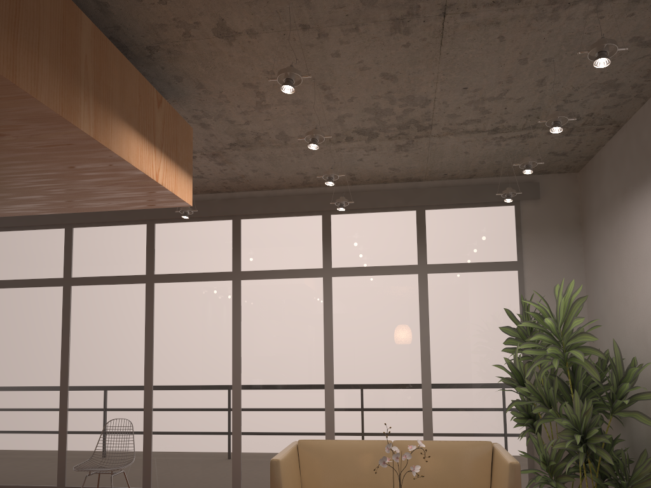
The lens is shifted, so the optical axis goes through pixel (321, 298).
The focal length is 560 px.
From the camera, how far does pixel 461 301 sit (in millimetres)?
5862

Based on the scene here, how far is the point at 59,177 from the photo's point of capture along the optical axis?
3.31 metres

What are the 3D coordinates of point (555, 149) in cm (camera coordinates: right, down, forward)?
(215, -137, 515)

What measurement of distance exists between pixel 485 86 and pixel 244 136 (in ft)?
6.50

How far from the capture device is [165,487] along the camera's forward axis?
6.13 m

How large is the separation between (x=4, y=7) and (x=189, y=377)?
4.55 metres

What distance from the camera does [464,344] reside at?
582 centimetres

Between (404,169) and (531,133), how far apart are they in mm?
1305

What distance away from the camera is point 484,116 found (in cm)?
440

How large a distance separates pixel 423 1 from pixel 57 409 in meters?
5.71

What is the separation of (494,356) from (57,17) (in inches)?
188

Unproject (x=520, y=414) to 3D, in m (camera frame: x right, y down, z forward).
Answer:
(1.82, 1.06, 5.13)

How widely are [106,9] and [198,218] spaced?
11.4ft

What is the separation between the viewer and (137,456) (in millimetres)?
6215

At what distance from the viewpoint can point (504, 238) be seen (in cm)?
586

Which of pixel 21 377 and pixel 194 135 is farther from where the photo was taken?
pixel 21 377

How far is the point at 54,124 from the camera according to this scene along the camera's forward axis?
101 inches

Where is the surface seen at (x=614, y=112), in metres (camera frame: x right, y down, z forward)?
(2.27, -1.45, 4.35)

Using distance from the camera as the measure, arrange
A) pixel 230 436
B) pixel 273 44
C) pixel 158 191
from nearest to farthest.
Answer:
1. pixel 273 44
2. pixel 158 191
3. pixel 230 436

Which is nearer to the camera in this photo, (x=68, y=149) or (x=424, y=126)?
(x=68, y=149)

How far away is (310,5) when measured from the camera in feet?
9.74

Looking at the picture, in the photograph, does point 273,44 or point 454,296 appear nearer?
point 273,44

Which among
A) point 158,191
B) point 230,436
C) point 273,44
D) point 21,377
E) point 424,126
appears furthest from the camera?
point 21,377
